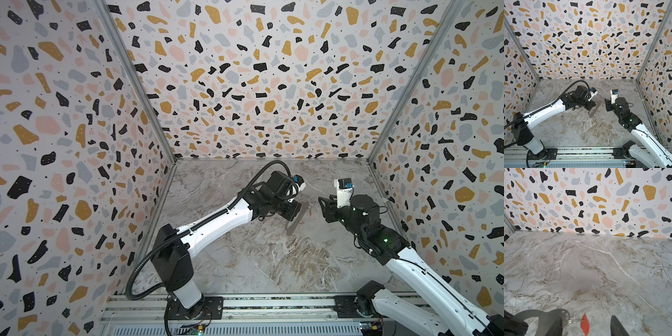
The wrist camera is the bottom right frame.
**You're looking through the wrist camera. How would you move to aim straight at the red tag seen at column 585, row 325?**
Needs 0.1 cm left and 22.4 cm down to point at the red tag seen at column 585, row 325.

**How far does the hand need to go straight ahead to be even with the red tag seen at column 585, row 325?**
Around 14.6 cm to go.

